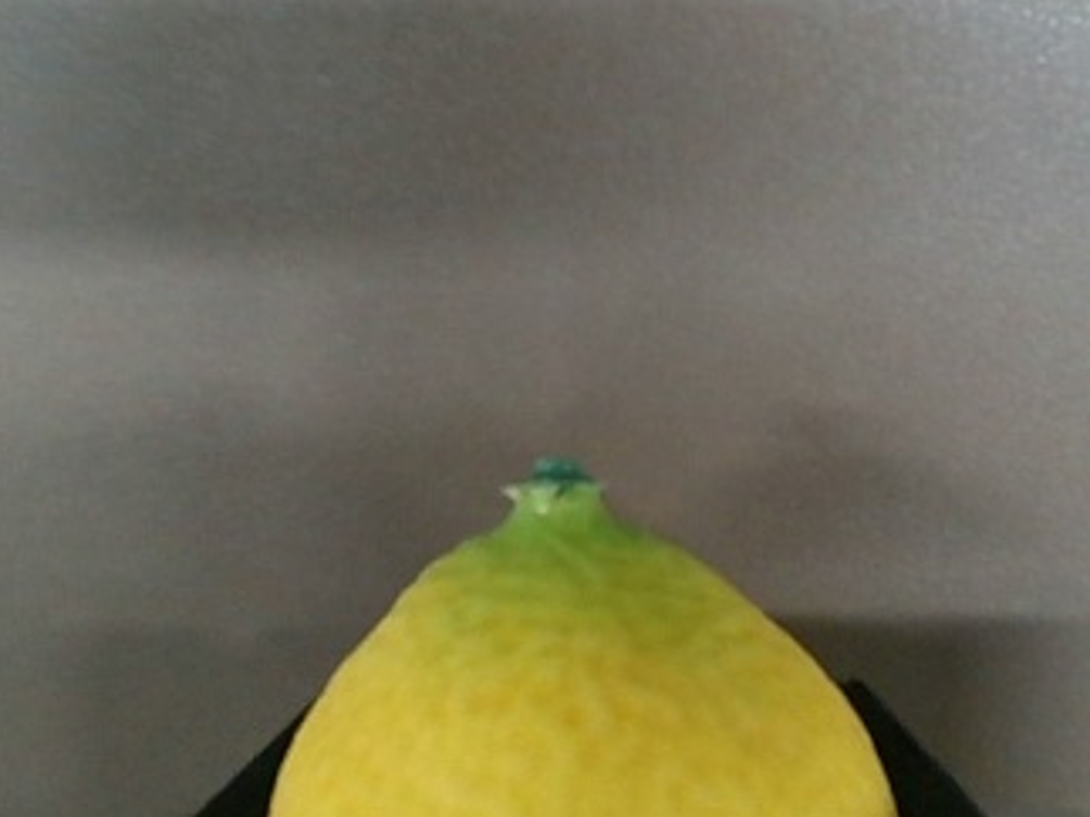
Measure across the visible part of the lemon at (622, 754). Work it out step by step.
True size ≈ 5.3 cm
Endpoints: (288, 754), (872, 754)
Apparent size = 872 - 288 = 584 px
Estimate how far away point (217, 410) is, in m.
0.160
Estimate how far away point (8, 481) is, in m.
0.163
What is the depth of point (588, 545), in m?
0.134
